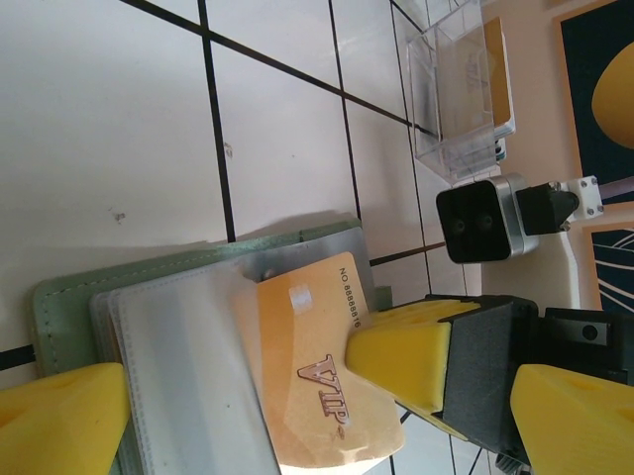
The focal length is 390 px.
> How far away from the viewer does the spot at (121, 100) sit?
It's about 11.5 centimeters away.
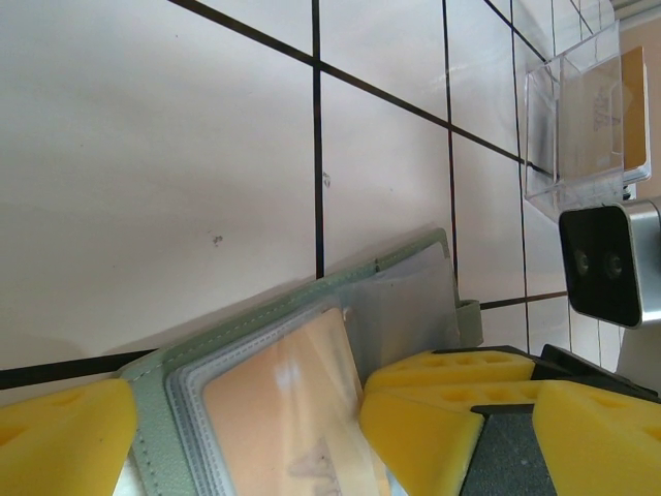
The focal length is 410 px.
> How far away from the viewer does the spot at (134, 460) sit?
It's about 10.1 centimeters away.
